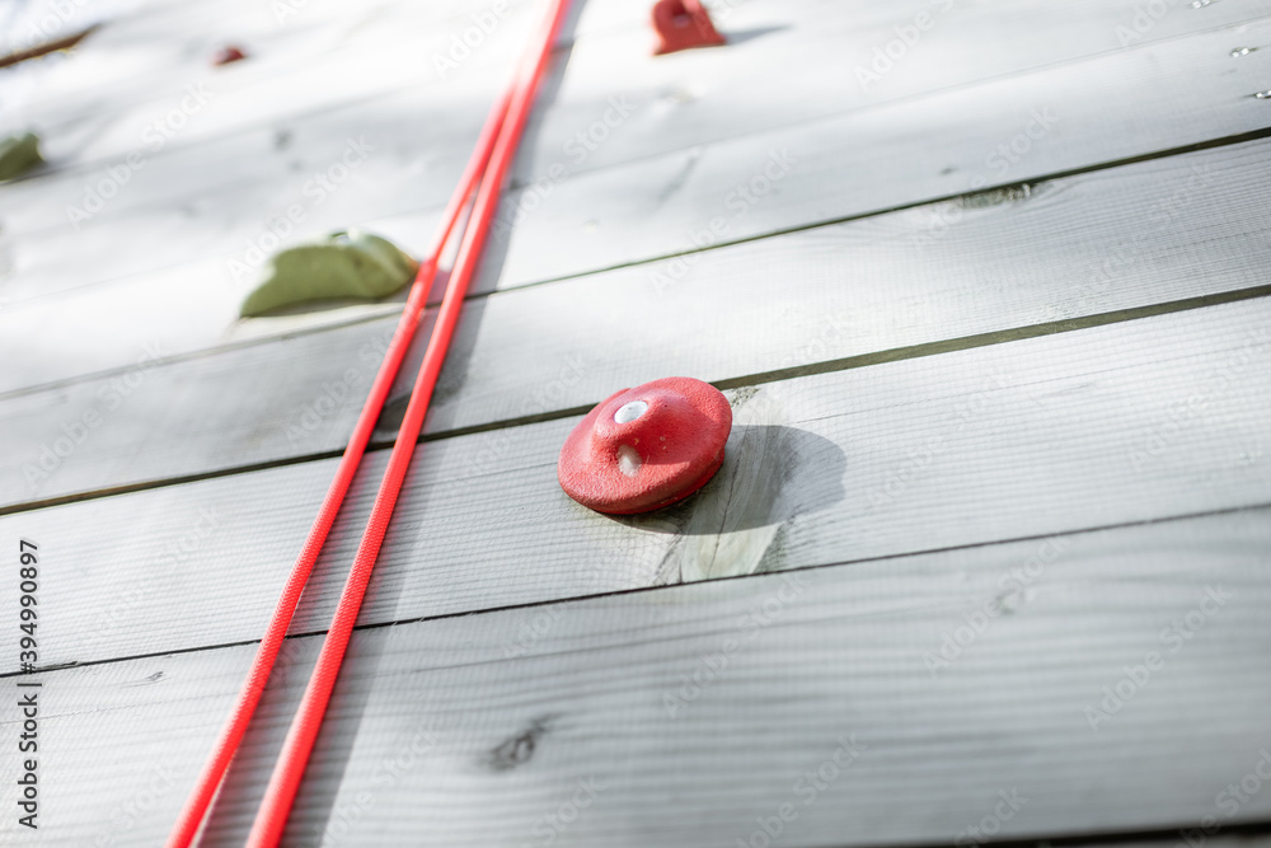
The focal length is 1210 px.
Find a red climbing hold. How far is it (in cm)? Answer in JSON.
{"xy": [646, 446], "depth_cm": 64.4}
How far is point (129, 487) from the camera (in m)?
0.793
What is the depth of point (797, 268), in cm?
77.4
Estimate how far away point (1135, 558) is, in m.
0.561
